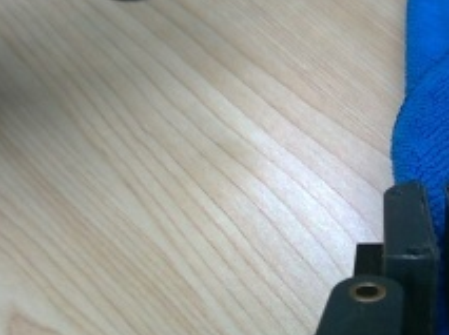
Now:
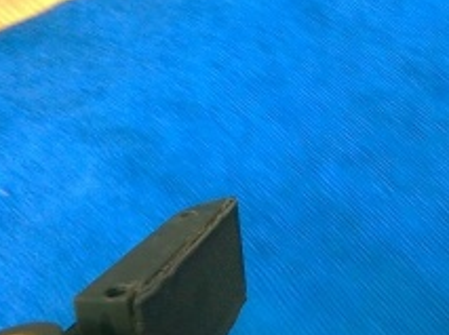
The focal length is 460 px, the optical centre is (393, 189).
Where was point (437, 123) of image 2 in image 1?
out of view
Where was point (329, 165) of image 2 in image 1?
hidden
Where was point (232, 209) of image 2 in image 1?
on the gripper
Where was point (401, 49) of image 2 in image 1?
hidden
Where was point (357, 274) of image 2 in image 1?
out of view
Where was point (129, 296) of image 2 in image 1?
on the gripper
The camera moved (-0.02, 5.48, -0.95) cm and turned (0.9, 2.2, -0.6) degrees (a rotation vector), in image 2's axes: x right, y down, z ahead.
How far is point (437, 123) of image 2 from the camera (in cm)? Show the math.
Match in image 1: out of view, so can't triangulate
Estimated depth ≈ 16.3 cm
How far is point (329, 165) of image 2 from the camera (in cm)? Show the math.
Match in image 1: hidden, so can't triangulate
Estimated depth ≈ 15.6 cm
